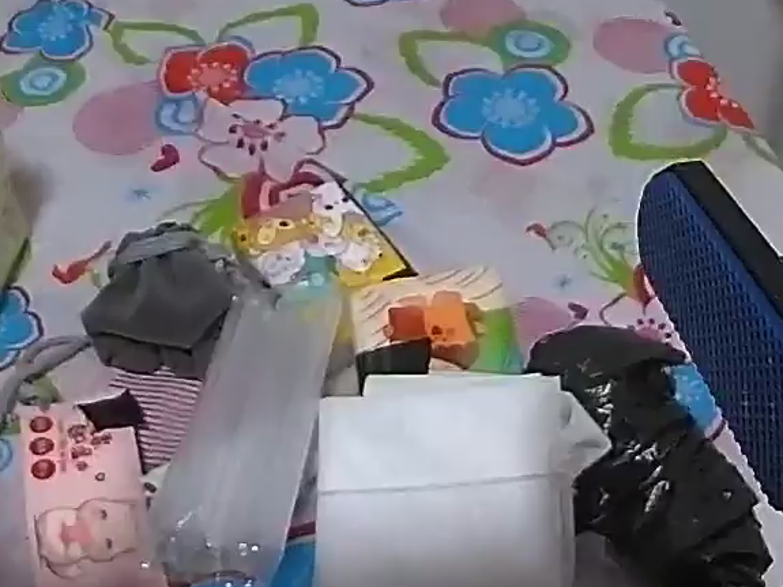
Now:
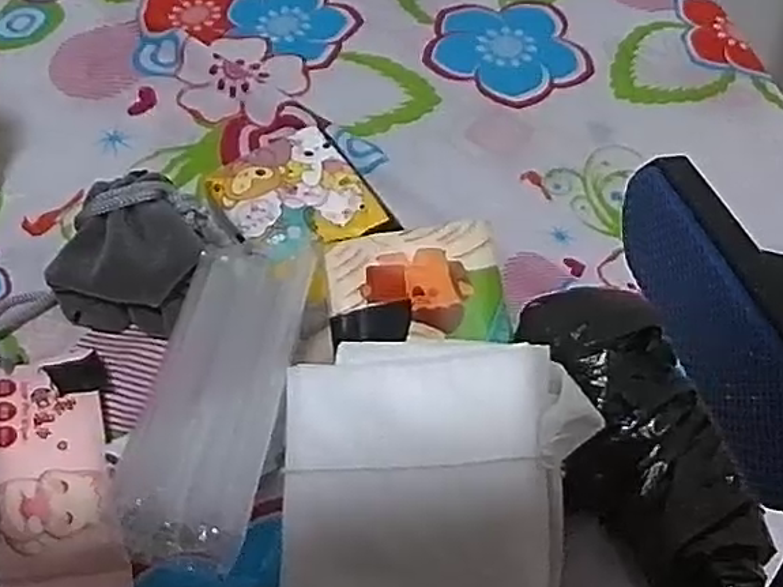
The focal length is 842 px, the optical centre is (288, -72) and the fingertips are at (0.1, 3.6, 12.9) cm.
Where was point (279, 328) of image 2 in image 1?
[310, 364]
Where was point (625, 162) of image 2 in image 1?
[624, 215]
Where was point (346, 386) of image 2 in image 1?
[373, 413]
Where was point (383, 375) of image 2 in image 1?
[407, 403]
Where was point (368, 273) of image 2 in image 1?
[390, 314]
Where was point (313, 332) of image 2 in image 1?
[340, 369]
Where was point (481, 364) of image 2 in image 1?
[498, 392]
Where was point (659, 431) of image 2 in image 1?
[661, 453]
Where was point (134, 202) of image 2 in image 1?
[166, 251]
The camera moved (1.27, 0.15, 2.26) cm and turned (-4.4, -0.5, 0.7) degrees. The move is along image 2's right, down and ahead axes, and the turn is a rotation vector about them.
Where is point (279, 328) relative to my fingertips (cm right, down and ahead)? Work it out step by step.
Same point in image 1: (310, 364)
Lens distortion: too large to triangulate
Depth ≈ 22.0 cm
Right of the camera ≈ -0.2 cm
Down from the camera ≈ 11.4 cm
From the fingertips = (right, down, depth) - fingertips = (-0.2, 11.4, 22.0) - (0.1, 3.6, 12.9) = (-0.3, 7.8, 9.1) cm
Would the fingertips close on that exact spot? no
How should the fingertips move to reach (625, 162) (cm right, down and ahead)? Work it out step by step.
Same point in image 1: (624, 215)
Lens distortion: too large to triangulate
Depth ≈ 32.0 cm
Right of the camera ≈ 14.0 cm
Down from the camera ≈ 9.7 cm
From the fingertips = (right, down, depth) - fingertips = (14.0, 9.7, 32.0) - (0.1, 3.6, 12.9) = (13.9, 6.1, 19.1) cm
Would the fingertips close on that exact spot? no
